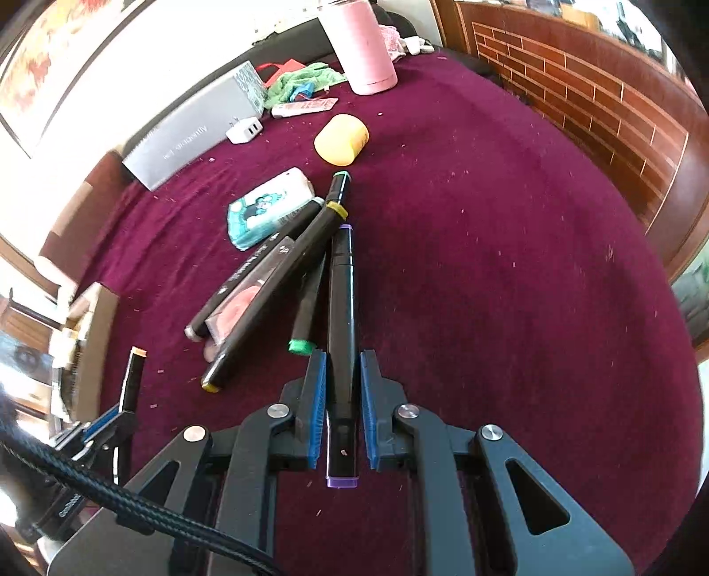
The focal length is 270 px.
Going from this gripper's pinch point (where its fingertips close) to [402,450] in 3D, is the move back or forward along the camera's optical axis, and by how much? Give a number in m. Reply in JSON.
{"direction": "back", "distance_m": 0.063}

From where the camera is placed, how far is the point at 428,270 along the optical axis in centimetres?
15.2

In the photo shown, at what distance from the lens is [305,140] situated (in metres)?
0.281

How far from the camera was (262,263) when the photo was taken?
7.25 inches

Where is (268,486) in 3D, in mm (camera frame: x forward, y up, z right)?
(52, -47, -17)

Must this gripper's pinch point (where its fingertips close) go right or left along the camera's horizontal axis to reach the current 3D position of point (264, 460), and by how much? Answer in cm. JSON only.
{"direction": "left", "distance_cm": 2.0}

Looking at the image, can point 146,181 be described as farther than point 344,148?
Yes

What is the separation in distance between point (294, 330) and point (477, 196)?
14.8 centimetres

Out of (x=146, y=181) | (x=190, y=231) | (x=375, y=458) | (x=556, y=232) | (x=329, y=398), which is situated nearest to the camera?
(x=375, y=458)

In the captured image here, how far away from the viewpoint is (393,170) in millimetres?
203

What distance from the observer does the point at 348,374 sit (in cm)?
10.9

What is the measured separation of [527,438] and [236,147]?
0.460 metres

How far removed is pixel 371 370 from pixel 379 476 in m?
0.059

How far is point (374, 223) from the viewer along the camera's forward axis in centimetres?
18.3

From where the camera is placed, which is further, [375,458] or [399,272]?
[399,272]

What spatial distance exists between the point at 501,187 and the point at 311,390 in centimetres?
17.7

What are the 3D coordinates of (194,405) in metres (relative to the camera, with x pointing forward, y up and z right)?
(0.164, -0.083, -0.105)

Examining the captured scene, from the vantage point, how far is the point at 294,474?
12.1cm

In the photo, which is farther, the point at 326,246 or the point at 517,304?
the point at 326,246

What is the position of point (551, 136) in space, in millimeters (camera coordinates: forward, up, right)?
(157, 136, 186)

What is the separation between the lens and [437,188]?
0.585 ft

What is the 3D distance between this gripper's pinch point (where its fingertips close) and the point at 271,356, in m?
0.054

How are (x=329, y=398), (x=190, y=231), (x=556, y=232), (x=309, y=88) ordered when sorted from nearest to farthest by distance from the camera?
(x=329, y=398), (x=556, y=232), (x=190, y=231), (x=309, y=88)

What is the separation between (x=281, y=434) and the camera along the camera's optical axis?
7.2cm

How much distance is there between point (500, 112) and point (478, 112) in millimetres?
23

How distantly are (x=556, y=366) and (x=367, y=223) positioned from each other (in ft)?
0.487

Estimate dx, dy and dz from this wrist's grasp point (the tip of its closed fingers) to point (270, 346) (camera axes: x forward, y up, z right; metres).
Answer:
(0.036, 0.001, -0.045)
